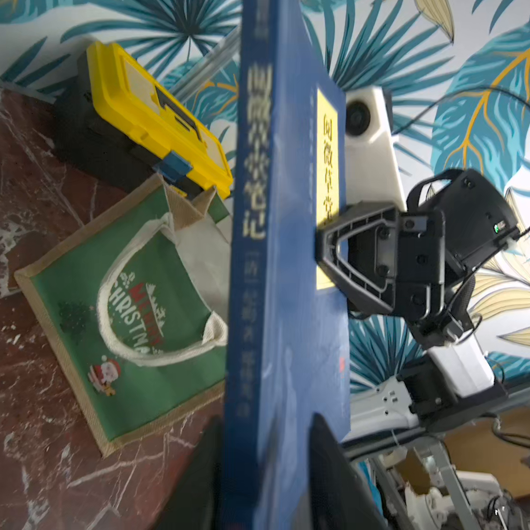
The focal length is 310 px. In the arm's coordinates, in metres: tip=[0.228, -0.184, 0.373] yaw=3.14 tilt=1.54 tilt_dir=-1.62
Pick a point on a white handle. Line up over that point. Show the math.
White handle: pixel (214, 337)
Going straight down, the gripper lands: left of the image
Gap right in the image ≈ 0.102 m
Gap up in the image ≈ 0.196 m
Image right, in the arm's axes = (cos(yaw), sin(yaw)) = (cos(3.14), sin(3.14)) = (-1.000, 0.002)
Image up, in the arm's axes = (-sin(yaw), cos(yaw)) = (-0.002, -1.000)
Move = gap right × image right + gap up × image up = 0.102 × (-1.000, 0.002) + 0.196 × (-0.002, -1.000) = (-0.102, -0.196) m
New position = tip + move = (0.228, -0.184) + (-0.102, -0.196) = (0.126, -0.380) m
Distance to move = √((-0.102)² + (-0.196)²) = 0.221 m
Already lined up (within 0.02 m)? 0.221 ≥ 0.02, so no
